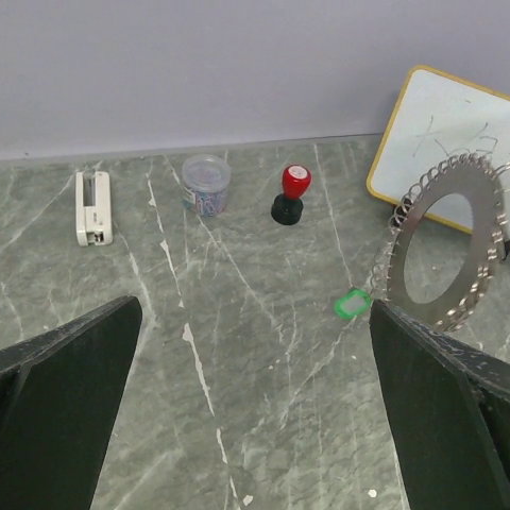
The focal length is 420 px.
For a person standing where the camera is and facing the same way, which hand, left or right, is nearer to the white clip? left
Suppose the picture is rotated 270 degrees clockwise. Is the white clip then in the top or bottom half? bottom
